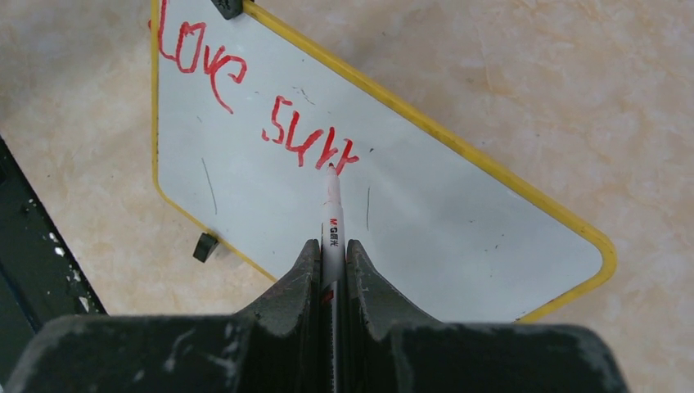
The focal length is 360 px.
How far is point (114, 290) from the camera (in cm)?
35.8
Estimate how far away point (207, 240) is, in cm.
31.9
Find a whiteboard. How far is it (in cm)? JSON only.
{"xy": [271, 112], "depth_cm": 21.9}
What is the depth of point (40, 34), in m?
0.39
